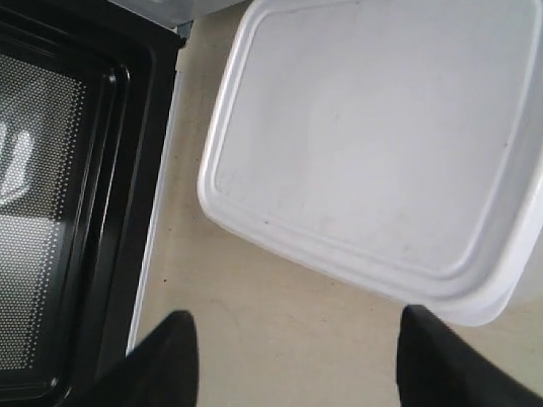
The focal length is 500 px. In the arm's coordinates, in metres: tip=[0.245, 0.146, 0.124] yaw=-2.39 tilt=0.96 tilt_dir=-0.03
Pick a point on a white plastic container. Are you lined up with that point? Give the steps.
White plastic container: at (393, 126)
Going straight down, the gripper lands at: (512, 347)
Offset right in the picture ≈ -0.019 m
Offset up in the picture ≈ 0.089 m
Picture right, in the arm's axes = (cos(yaw), sin(yaw)) = (cos(-2.39), sin(-2.39)) = (-0.731, -0.683)
Picture up, in the arm's axes = (-sin(yaw), cos(yaw)) = (0.683, -0.731)
Move = offset right × picture right + offset up × picture up = -0.019 × (-0.731, -0.683) + 0.089 × (0.683, -0.731) = (0.075, -0.052) m
Goal = tip + move = (0.245, 0.146) + (0.075, -0.052) = (0.320, 0.094) m
Distance to move = √(0.075² + (-0.052)²) = 0.091 m
Lined up (within 0.02 m)? 0.091 ≥ 0.02, so no
